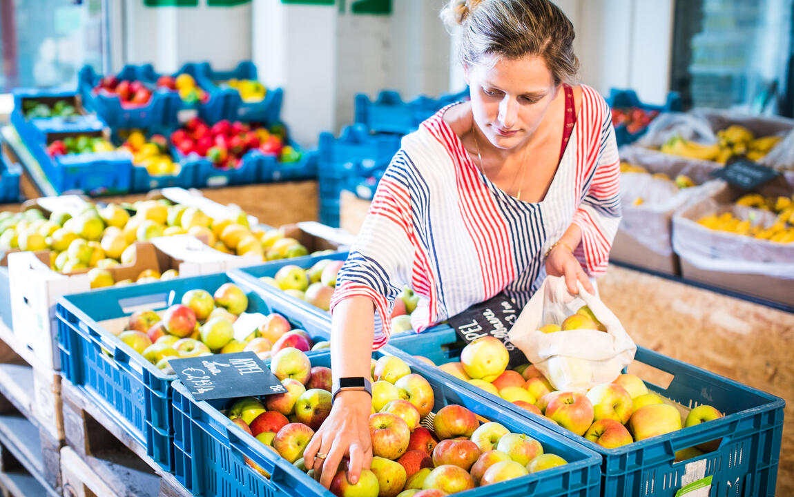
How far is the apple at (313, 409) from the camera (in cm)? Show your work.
Edges: (314, 388), (314, 429)
Actual span: about 8.4 cm
Span in the image = 429 - 388 = 41 px
Focal length: about 790 px
Distance = focal length * actual span / span in the image = 790 * 8.4 / 41 = 161.9 cm
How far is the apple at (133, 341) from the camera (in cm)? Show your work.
Edges: (123, 331), (146, 347)
Actual span: about 7.8 cm
Span in the image = sqrt((146 - 123)^2 + (347 - 331)^2) = 28 px
Distance = focal length * actual span / span in the image = 790 * 7.8 / 28 = 220.1 cm
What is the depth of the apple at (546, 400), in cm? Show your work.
Edges: (558, 390), (541, 411)
Actual span: about 5.7 cm
Span in the image = sqrt((558 - 541)^2 + (411 - 390)^2) = 27 px
Distance = focal length * actual span / span in the image = 790 * 5.7 / 27 = 166.8 cm
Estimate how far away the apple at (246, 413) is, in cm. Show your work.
Edges: (231, 419), (255, 398)
Actual span: about 6.6 cm
Span in the image = sqrt((255 - 231)^2 + (419 - 398)^2) = 32 px
Distance = focal length * actual span / span in the image = 790 * 6.6 / 32 = 162.9 cm
